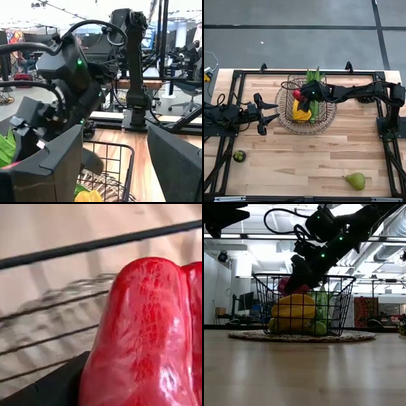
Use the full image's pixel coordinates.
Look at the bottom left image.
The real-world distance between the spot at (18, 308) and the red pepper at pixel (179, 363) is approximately 22 cm.
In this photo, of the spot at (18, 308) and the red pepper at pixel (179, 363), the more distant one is the spot at (18, 308).
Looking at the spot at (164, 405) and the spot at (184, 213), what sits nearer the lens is the spot at (164, 405).
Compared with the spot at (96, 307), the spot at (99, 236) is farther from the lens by 6 cm.
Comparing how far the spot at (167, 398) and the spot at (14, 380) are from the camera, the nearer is the spot at (167, 398).
